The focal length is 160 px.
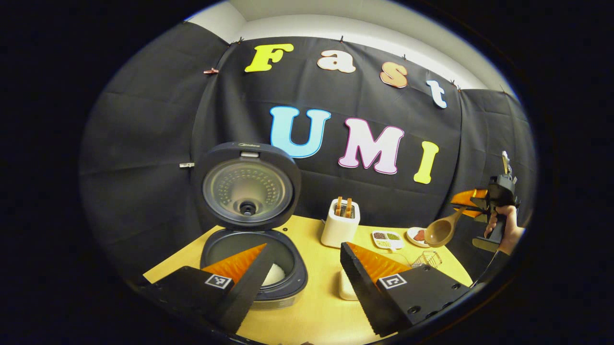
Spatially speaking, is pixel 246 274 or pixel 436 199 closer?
pixel 246 274

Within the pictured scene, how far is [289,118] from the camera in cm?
76.2

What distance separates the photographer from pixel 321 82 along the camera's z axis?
2.311 feet

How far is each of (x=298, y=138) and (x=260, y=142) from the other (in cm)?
21.2

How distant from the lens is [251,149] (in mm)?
248

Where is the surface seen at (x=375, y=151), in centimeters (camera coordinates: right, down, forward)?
(36.5, -14.5, 76.1)

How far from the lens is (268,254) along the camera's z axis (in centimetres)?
12.5

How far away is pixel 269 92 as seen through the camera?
2.424 feet

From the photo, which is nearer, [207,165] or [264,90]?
[207,165]

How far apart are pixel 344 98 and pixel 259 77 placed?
535 mm

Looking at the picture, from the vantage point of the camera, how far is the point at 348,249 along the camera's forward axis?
12.0 centimetres

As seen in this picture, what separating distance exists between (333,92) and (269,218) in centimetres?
76.0

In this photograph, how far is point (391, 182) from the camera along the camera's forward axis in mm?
787

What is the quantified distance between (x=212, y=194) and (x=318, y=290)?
0.410 metres

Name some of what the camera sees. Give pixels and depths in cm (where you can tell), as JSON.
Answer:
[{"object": "brown wooden spoon", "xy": [441, 230]}, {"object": "white chopstick holder", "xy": [339, 225], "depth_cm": 51.7}, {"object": "dark grey rice cooker", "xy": [295, 280], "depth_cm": 23.1}, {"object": "pale wooden tabletop", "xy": [316, 306]}, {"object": "small white plate", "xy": [416, 235], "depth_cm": 58.9}, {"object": "little wire basket", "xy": [427, 258]}]

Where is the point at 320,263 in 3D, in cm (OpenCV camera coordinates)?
(4.4, 34.9, 44.9)

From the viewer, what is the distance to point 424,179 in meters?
0.762

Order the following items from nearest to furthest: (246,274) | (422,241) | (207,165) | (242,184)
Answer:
(246,274)
(207,165)
(242,184)
(422,241)
